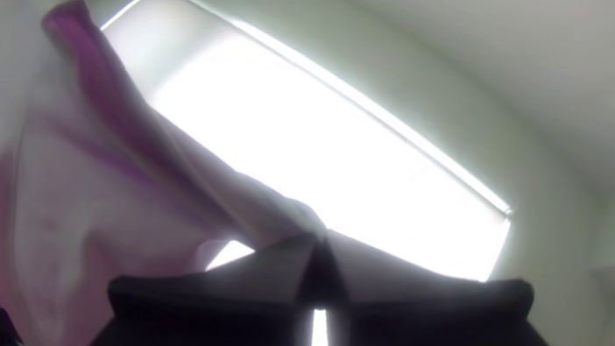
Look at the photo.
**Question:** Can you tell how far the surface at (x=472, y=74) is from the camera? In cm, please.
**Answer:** 102.2 cm.

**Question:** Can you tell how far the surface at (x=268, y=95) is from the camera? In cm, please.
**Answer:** 98.3 cm.

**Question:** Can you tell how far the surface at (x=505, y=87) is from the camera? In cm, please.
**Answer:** 95.1 cm.

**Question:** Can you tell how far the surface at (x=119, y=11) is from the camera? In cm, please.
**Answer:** 109.1 cm.

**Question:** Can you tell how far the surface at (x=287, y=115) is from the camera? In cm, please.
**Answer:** 96.4 cm.

